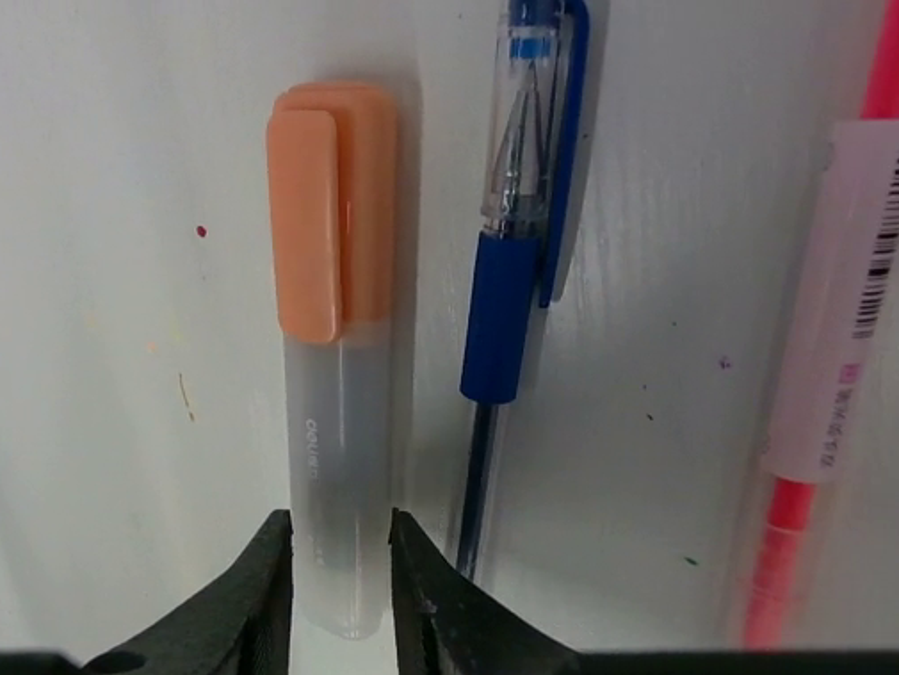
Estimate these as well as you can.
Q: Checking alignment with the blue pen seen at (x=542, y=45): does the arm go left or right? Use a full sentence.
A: In this image, the blue pen sits on the gripper's right.
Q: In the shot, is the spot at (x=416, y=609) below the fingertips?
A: Yes.
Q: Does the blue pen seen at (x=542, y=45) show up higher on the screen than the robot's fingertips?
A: Yes.
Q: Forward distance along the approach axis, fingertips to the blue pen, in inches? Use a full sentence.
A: Counting only the direction the gripper points, the blue pen is ahead of the jaw tips by 1.1 inches.
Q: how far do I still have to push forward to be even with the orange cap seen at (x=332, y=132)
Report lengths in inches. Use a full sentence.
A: Along where the gripper points, the separation between its tips and the orange cap is 1.2 inches.
